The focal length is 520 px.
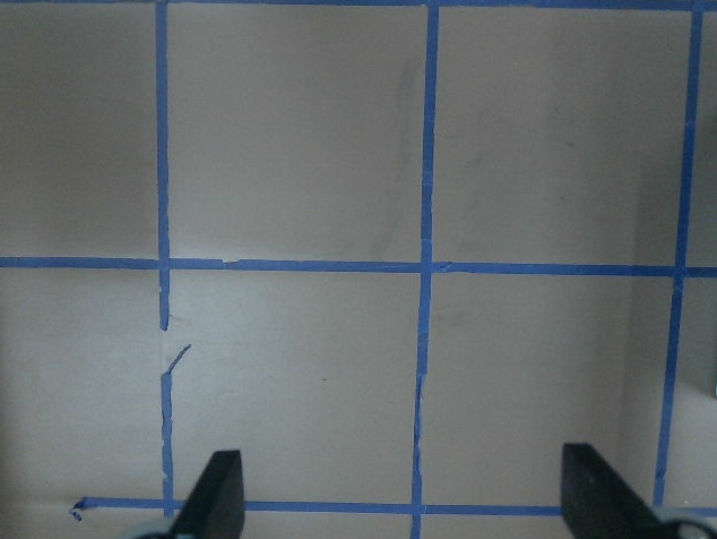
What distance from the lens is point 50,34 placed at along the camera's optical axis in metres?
0.473

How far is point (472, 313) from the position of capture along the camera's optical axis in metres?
0.499

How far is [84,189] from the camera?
490 mm

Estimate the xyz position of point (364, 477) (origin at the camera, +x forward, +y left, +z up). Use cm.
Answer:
(52.0, -0.6, -20.6)

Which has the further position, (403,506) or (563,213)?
(403,506)

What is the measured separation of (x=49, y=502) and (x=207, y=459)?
0.168m

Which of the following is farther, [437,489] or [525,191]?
[437,489]

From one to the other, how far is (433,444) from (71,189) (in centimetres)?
42.2

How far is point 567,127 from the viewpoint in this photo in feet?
1.565

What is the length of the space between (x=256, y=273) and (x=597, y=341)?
0.334m

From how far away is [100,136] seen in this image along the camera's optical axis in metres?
0.483

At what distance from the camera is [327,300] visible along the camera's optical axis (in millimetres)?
500

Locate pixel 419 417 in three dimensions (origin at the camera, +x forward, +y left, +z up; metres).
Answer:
(0.512, -0.059, -0.144)

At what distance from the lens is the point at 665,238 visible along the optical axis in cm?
48.7

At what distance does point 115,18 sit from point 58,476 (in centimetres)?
44.3

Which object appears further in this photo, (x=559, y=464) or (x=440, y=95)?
(x=559, y=464)

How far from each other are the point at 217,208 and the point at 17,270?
202mm

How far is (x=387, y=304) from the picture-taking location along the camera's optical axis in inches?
19.65

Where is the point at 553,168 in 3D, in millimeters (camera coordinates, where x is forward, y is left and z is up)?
(481, -181, 94)

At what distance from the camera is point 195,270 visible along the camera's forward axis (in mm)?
498

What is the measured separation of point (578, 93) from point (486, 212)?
13.5 centimetres
